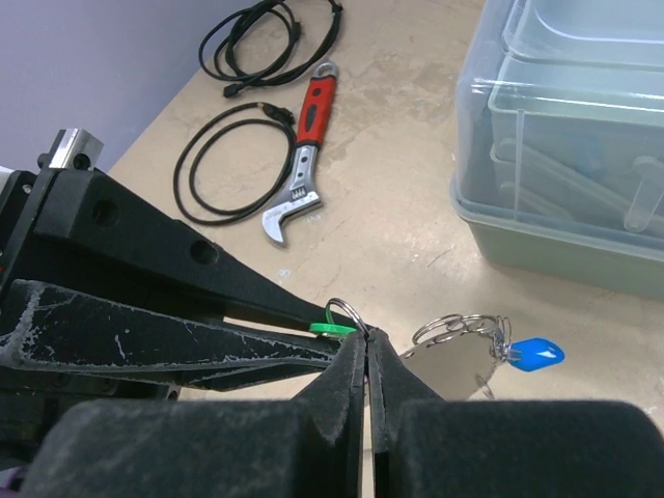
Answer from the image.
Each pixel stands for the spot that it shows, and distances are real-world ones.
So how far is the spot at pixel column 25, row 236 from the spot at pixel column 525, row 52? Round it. roughly 0.22m
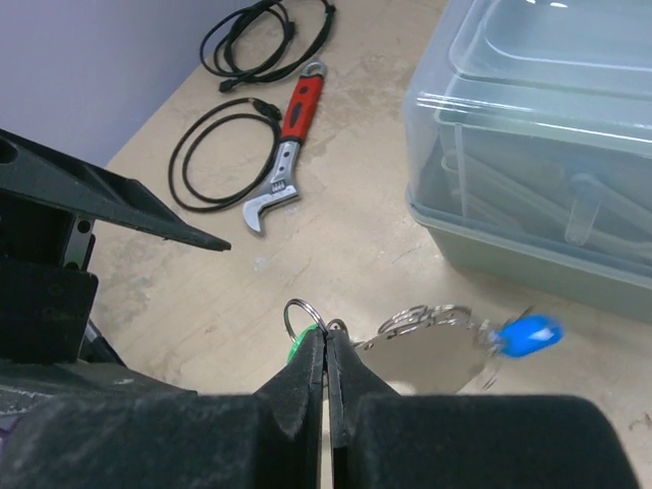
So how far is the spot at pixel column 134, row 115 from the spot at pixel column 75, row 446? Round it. roughly 0.74m
